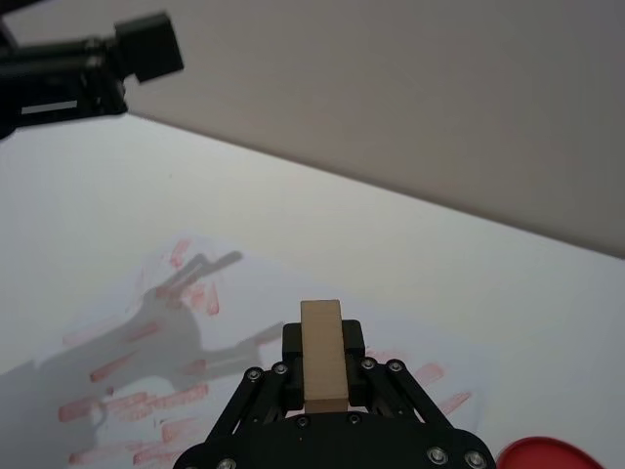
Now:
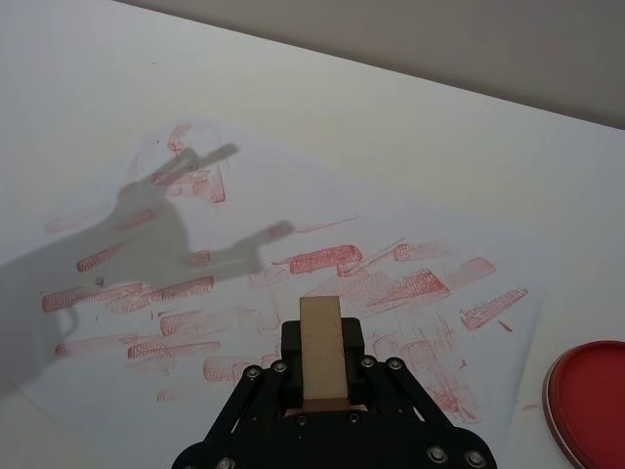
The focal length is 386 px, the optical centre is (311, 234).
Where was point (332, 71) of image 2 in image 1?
[310, 192]
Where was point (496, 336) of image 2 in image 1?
hidden
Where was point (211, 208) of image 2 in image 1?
[207, 320]
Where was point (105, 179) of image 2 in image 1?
[116, 292]
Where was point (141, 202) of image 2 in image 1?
[146, 315]
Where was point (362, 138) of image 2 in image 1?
[335, 253]
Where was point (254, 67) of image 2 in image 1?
[244, 189]
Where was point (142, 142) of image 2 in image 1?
[148, 257]
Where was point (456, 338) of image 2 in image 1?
hidden
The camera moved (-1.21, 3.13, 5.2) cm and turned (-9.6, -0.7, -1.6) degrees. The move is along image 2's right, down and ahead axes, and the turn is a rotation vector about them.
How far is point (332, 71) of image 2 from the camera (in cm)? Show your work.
Same point in image 1: (310, 192)
Lens distortion: small
With the camera's turn undone = (310, 192) rotated by (9.6, 0.7, 1.6) degrees = (317, 125)
Disparity in y = 125 − 71 = 54 px
Pixels from centre = 125 − 234 = -109 px
Depth = (focal length × move down − pixels from centre × move ahead) ÷ disparity = (386 × 3.13 − (-109) × 5.2) ÷ 54 = (1208.18 − (-566.8)) ÷ 54 = 1774.98 ÷ 54 = 32.9 cm
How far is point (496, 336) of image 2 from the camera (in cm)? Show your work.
Same point in image 1: hidden, so can't triangulate
Estimated depth ≈ 18.8 cm
